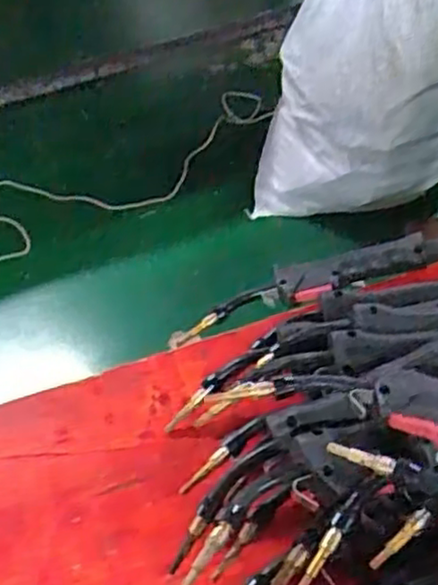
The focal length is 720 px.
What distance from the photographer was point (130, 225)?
75.29 inches

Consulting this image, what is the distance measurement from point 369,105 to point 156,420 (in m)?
1.027

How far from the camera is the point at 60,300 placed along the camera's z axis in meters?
1.902

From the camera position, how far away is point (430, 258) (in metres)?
0.699

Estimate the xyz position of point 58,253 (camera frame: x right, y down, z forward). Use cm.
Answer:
(-42.4, -10.3, 191.5)

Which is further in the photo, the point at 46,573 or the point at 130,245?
the point at 130,245

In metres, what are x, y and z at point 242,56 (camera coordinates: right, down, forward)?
(0.070, -0.692, 2.096)

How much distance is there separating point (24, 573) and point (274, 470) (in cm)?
22.1

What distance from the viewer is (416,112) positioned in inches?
56.59

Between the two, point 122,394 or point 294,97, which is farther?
point 294,97

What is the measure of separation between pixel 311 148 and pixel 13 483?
1.210m

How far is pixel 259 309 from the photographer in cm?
71.9

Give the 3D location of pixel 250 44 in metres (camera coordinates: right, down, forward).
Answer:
(0.092, -0.718, 2.064)

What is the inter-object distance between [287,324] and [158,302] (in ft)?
4.464

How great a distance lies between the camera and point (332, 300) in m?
0.660

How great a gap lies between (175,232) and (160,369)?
1256 mm

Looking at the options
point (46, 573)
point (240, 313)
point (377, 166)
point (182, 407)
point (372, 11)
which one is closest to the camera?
point (46, 573)

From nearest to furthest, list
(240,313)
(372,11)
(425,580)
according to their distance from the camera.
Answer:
(425,580), (240,313), (372,11)

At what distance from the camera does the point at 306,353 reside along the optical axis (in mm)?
569

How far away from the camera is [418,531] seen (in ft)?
1.468

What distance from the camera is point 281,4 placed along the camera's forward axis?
1954 millimetres

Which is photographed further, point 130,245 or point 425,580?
point 130,245

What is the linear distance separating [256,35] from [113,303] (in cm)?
86.4
